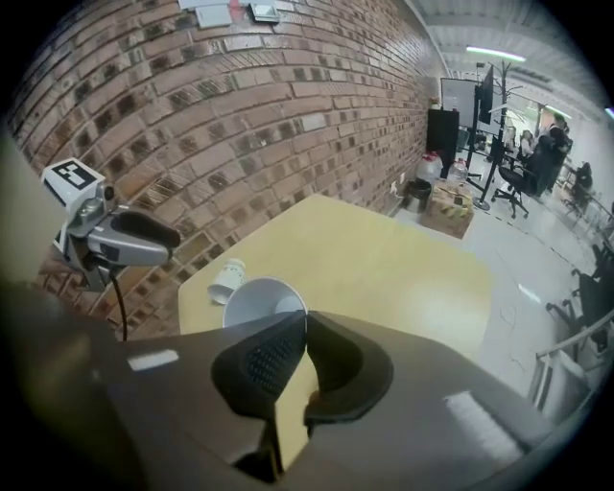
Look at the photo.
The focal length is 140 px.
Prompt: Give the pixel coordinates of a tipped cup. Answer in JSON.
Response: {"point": [226, 280]}

